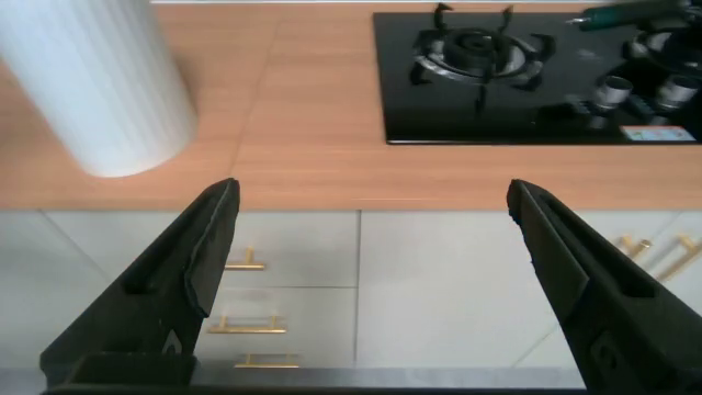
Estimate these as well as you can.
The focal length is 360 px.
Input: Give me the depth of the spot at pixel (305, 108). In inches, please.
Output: About 21.4 inches.
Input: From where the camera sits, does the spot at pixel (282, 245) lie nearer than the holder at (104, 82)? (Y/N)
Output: N.
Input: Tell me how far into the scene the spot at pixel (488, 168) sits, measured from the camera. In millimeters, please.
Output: About 467 millimeters.
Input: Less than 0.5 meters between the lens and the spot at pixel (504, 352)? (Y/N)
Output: N.
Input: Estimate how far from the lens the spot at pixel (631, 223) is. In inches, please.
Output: I'd estimate 18.2 inches.
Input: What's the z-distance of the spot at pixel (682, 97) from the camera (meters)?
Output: That's 0.533 meters.
